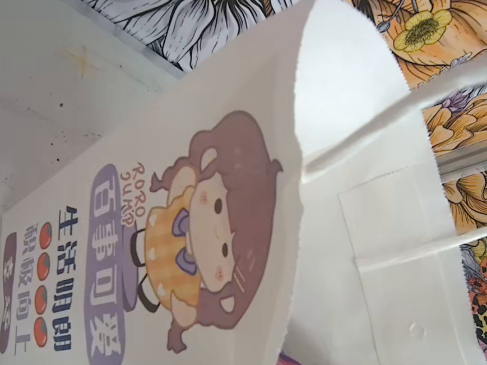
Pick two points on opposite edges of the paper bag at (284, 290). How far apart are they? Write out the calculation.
Actual span ≈ 28.5 cm
Edges: (1, 292), (465, 289)
Span in pixels = √((465 − 1)² + (292 − 289)²) = 464 px
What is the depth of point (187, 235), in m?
0.123
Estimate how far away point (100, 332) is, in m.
0.157
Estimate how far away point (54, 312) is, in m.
0.194
